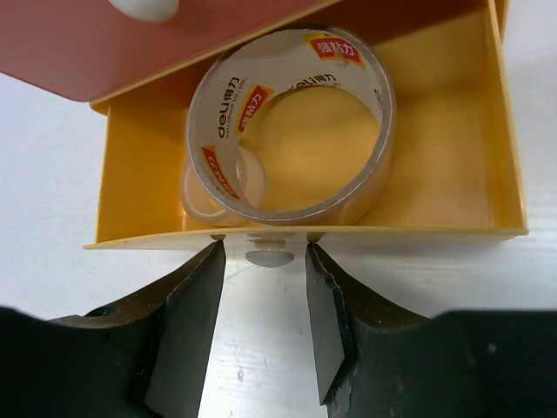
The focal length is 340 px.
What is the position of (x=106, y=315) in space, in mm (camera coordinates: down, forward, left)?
(21, 71, 36)

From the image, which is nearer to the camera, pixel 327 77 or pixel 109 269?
pixel 327 77

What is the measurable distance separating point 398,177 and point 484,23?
0.075m

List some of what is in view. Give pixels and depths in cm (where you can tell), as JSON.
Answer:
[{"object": "smaller whitish roll", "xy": [204, 197]}, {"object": "white knob", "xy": [146, 6]}, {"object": "grey tape roll", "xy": [287, 130], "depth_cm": 19.0}, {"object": "yellow drawer", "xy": [452, 232]}]

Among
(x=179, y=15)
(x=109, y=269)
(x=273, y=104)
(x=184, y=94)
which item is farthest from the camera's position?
(x=109, y=269)

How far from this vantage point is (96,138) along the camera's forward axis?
30.4 cm

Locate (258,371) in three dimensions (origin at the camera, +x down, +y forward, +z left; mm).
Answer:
(87, 187, 11)

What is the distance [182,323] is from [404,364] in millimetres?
58

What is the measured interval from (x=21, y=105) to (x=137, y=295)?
0.432m

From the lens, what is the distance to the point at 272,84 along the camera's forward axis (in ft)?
0.582

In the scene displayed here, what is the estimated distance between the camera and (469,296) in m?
0.142

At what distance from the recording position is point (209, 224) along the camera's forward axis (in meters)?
0.193

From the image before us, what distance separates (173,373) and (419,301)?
11.4 cm

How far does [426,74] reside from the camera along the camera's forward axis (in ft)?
0.528

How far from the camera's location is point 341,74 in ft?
0.532

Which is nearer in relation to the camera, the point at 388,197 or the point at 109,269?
the point at 388,197

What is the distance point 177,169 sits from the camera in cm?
22.7

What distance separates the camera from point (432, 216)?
0.153 meters
